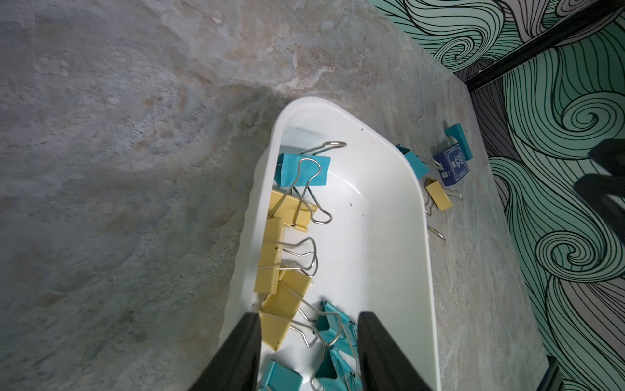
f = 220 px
Operator: What's the planar correction from the current tool axis to the teal binder clip located at 328,326 in cm? Answer in JSON. Positive means right and up.
Robot: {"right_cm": 1.7, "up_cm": -7.9}
Operator: Are the gripper fingertips closer than 20 centimeters to the yellow clip located at 281,304? Answer in JSON.
Robot: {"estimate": true}
